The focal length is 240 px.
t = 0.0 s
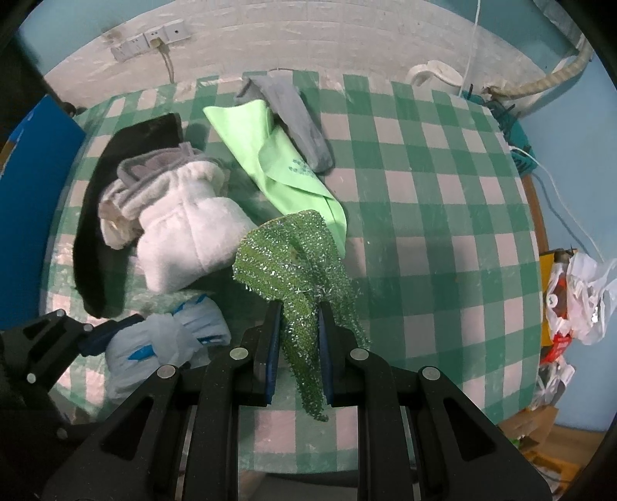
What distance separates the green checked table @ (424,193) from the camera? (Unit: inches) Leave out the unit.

8.2

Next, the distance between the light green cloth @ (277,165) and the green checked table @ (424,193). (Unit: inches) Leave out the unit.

5.7

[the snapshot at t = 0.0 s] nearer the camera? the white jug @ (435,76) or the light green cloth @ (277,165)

light green cloth

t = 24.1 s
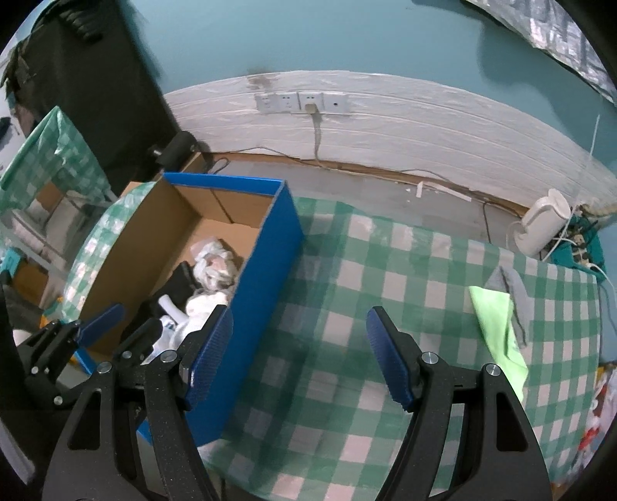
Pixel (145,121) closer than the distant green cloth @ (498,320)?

no

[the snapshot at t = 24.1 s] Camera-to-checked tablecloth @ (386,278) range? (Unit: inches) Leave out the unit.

11.4

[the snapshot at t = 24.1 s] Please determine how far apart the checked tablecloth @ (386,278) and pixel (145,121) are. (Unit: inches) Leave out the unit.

43.7

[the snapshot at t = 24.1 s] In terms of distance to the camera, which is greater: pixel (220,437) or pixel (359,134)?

pixel (359,134)

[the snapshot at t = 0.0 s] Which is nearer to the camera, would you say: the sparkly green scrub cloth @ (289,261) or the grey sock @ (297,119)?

sparkly green scrub cloth

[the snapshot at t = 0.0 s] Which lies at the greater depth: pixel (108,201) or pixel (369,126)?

pixel (369,126)

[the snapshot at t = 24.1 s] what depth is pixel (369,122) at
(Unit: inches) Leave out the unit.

27.0

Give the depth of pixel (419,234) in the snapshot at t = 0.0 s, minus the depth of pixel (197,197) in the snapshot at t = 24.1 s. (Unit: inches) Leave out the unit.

-6.0

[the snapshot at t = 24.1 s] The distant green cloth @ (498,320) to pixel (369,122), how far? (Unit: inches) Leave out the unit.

27.4

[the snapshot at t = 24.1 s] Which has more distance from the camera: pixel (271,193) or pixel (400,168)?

pixel (400,168)

